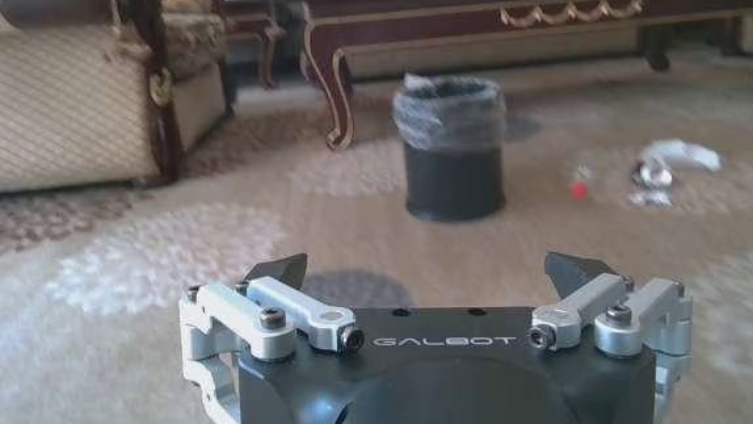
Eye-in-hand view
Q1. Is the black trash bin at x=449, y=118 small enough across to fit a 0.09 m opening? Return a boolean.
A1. false

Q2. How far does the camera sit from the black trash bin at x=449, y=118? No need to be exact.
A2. Roughly 40 in from the viewpoint.

